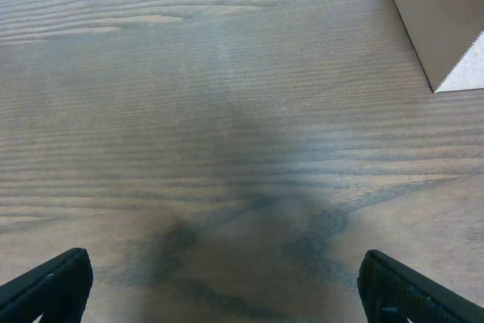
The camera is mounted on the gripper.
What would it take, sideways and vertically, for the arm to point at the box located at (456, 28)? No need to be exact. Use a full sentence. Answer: The gripper is lined up with the box located at (456, 28) once it moves 143mm to the right and 68mm up.
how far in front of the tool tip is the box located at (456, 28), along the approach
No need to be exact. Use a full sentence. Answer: In the pointing direction, the distance still to close between the jaws and the box located at (456, 28) is 123mm.
